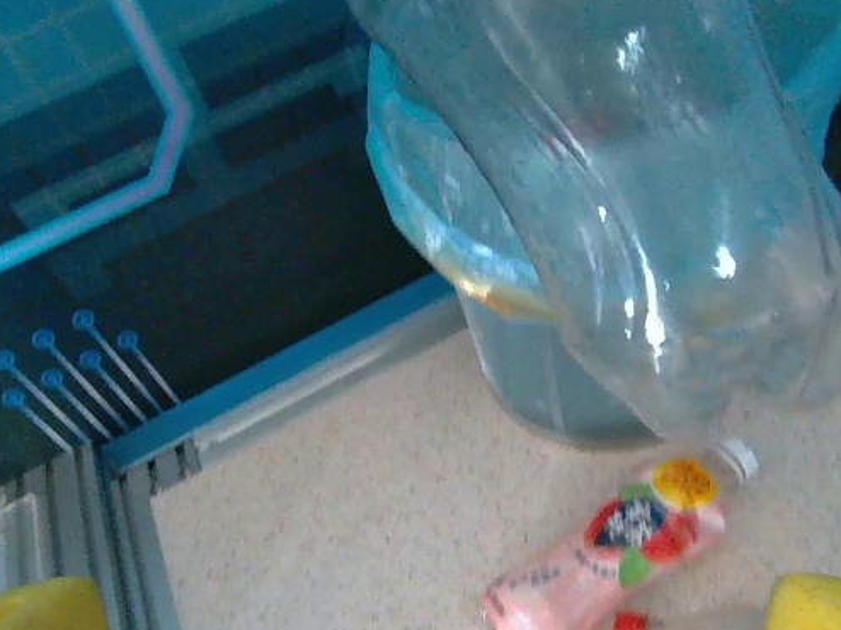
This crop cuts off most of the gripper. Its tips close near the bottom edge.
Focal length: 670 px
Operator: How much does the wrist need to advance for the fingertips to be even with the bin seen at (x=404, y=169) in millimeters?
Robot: 300 mm
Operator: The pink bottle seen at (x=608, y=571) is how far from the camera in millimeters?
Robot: 402 mm
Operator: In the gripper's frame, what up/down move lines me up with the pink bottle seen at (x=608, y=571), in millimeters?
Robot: 219 mm down
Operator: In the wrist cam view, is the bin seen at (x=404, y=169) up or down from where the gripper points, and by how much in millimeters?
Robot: 7 mm up
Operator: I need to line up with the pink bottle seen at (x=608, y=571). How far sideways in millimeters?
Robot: 110 mm to the right
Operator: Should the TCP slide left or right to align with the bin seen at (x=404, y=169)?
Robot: left
